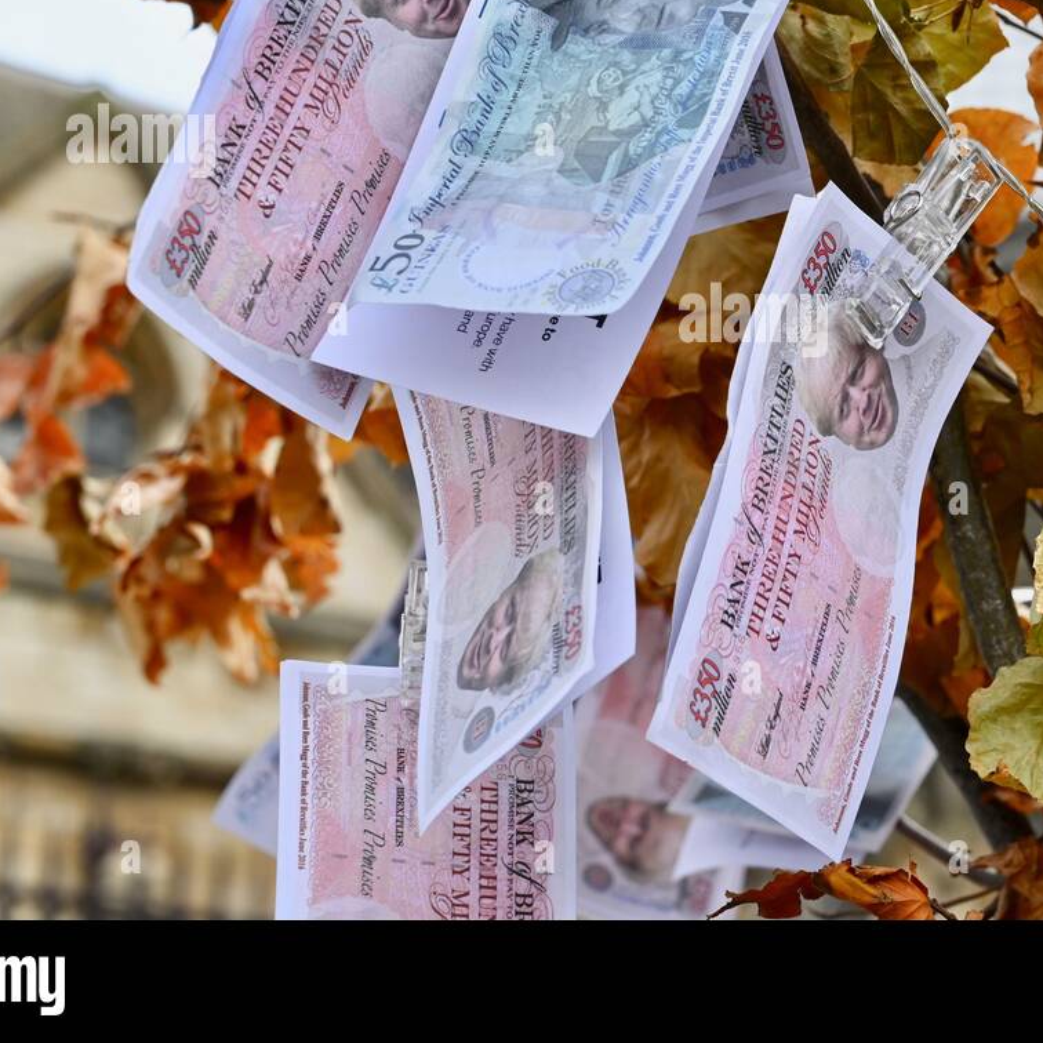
<question>How far are the £350 million banknote located at (809, 533) and the point at (471, 494) from each other?</question>
<answer>The 3D distance between the £350 million banknote located at (809, 533) and the point at (471, 494) comes to 3.5 inches.</answer>
<question>Give me the depth of the £350 million banknote located at (809, 533).</question>
<answer>The distance between the lens and the £350 million banknote located at (809, 533) is 24.1 inches.</answer>
<question>Estimate the distance between the camera and the point at (471, 494).</question>
<answer>In this image, the depth of the point at (471, 494) is roughly 25.3 inches.</answer>
